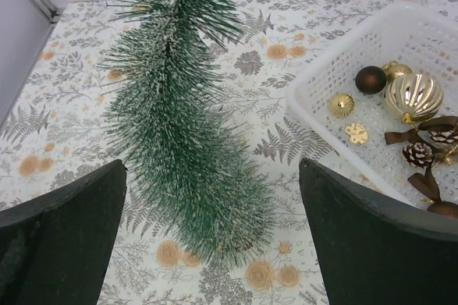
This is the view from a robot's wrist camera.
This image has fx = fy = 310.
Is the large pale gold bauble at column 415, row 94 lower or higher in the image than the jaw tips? Higher.
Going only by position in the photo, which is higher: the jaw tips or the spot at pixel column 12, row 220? The jaw tips.
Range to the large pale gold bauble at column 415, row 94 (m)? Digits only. 0.436
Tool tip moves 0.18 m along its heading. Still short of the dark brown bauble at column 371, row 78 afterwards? Yes.
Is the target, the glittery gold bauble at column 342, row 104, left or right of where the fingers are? right
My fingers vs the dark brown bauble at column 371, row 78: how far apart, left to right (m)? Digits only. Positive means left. -0.257
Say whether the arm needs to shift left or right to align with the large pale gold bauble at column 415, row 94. right
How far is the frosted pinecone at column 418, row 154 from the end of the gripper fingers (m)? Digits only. 0.403
